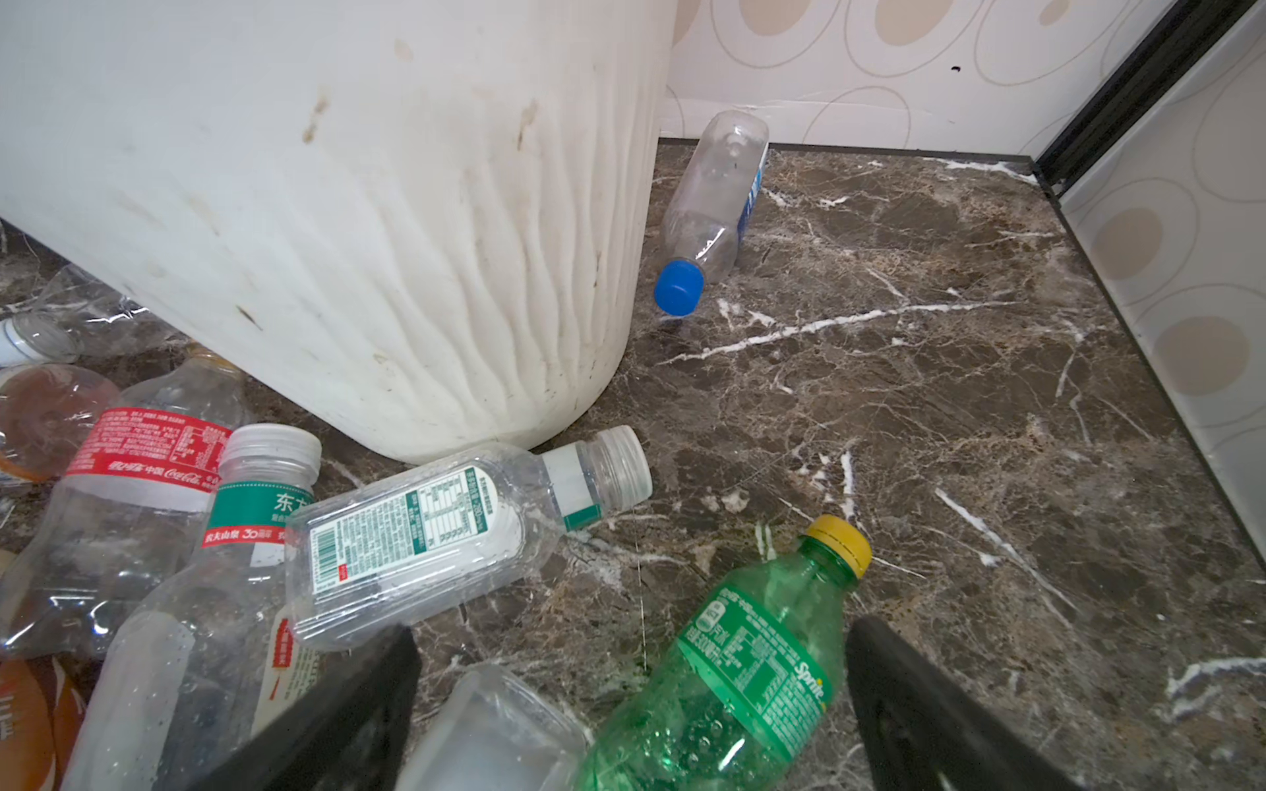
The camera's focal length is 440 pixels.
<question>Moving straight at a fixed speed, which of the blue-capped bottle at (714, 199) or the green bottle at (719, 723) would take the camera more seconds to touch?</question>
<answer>the blue-capped bottle</answer>
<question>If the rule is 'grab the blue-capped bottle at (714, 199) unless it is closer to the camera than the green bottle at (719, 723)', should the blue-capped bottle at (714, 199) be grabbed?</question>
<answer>yes</answer>
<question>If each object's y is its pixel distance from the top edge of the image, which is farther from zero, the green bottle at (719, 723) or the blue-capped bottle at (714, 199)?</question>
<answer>the green bottle</answer>
